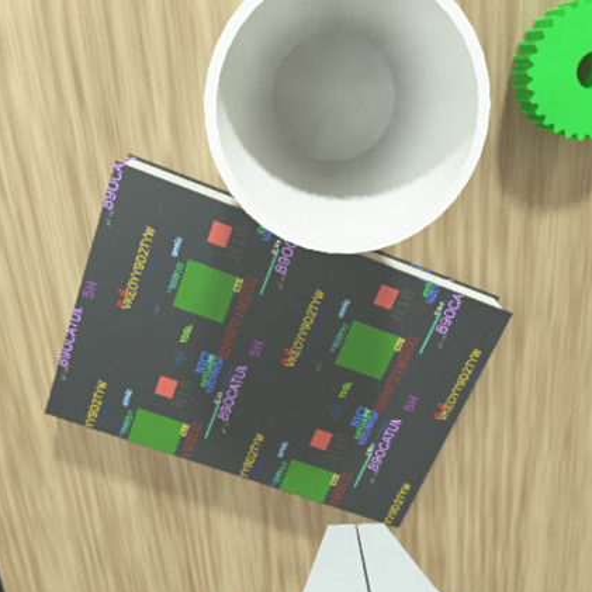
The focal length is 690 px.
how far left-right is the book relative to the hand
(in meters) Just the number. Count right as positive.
-0.026

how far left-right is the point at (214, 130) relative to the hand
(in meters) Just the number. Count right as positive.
-0.036

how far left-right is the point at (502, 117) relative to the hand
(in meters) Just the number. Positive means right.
0.070

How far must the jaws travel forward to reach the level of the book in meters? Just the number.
0.138

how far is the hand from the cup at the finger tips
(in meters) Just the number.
0.176

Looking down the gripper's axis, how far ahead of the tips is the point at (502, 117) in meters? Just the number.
0.156

